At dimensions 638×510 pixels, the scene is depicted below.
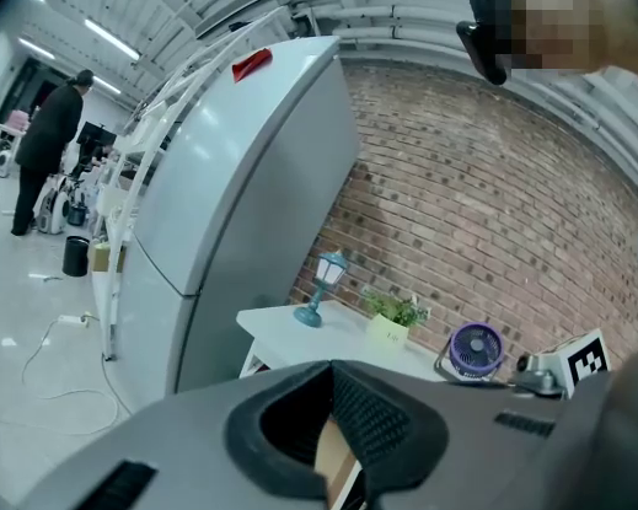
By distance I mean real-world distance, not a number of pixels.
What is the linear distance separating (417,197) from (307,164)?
1.753 feet

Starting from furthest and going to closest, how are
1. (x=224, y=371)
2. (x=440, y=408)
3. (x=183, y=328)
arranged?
(x=224, y=371) > (x=183, y=328) > (x=440, y=408)

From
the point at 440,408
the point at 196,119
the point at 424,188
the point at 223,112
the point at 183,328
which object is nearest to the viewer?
the point at 440,408

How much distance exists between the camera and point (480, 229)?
66.3 centimetres

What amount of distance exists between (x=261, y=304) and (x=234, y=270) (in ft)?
0.78

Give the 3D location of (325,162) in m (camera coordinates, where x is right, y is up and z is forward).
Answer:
(0.021, 0.344, 0.659)

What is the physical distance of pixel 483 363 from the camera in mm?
327

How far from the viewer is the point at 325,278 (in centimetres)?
41.8

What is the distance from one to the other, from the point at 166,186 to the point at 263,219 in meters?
0.34

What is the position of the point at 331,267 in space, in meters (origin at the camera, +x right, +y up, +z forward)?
(0.027, -0.027, 0.410)

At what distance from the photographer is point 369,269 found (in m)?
0.81

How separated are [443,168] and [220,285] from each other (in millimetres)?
1047

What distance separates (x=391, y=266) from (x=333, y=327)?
1.460ft

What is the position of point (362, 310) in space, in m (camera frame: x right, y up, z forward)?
(0.192, -0.247, 0.790)

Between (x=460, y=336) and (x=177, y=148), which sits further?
(x=177, y=148)

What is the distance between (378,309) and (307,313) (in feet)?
0.80

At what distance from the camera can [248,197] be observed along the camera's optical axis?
44.6 cm

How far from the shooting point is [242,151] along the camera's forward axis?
37.4 centimetres

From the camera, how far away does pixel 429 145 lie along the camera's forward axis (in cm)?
80.5

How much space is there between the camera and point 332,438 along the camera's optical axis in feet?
1.03

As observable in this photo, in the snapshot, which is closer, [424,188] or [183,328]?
[183,328]

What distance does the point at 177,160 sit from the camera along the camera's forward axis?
1.591ft

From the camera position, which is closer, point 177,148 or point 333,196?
point 177,148
